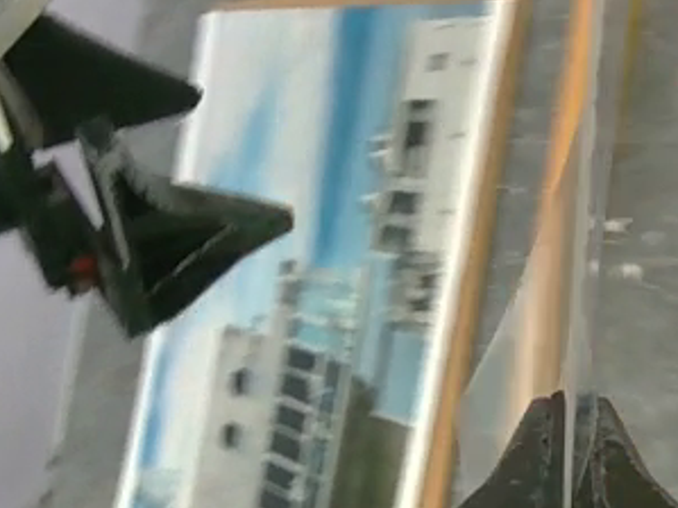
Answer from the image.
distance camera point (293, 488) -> Its depth is about 60.2cm.
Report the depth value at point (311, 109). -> About 63.9cm from the camera.
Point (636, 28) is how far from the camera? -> Maybe 45.3cm.
